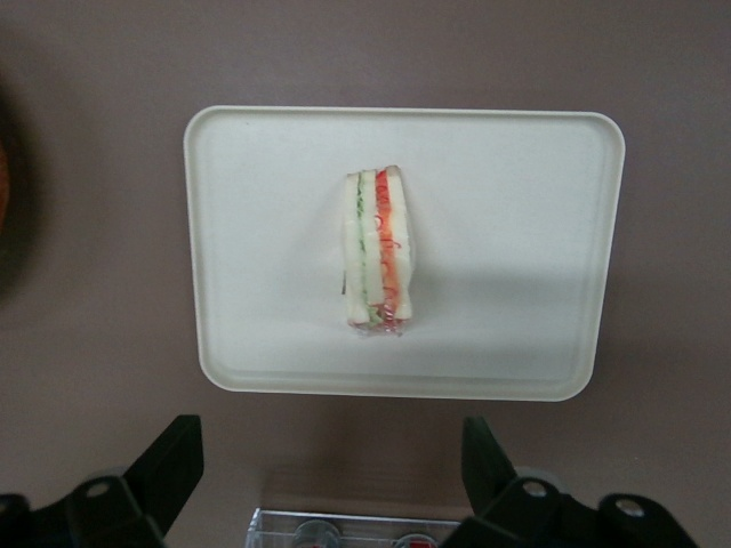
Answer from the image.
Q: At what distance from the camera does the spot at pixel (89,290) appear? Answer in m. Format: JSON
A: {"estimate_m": 0.427}
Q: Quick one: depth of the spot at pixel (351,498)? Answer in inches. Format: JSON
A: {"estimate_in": 18.6}
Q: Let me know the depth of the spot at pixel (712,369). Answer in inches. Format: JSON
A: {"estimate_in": 16.6}
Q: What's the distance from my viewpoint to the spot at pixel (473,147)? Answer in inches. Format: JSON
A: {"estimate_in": 15.0}
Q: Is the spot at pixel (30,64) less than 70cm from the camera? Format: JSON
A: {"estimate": true}
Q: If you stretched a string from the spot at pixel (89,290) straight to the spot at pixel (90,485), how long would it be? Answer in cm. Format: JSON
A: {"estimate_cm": 38.5}
